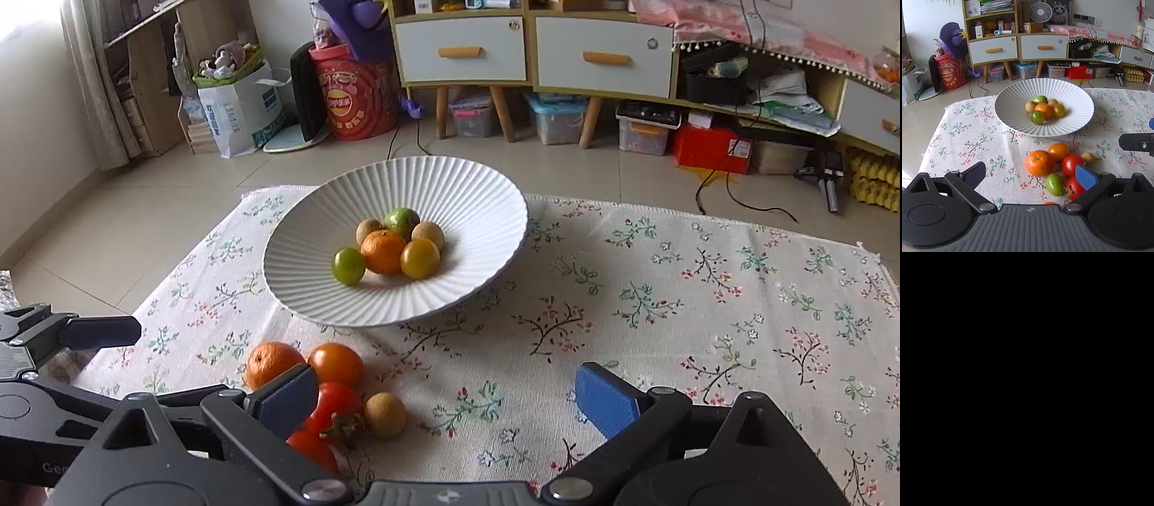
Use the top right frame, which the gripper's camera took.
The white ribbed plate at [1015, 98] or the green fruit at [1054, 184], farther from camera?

The white ribbed plate.

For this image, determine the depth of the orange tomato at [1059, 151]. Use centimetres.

22.7 cm.

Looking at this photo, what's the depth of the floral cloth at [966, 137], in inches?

11.3 in.

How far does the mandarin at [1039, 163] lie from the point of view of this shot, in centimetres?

20.3 cm.

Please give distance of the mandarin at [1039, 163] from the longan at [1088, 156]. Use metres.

0.080 m.

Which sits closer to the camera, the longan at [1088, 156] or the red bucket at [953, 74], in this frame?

The longan.

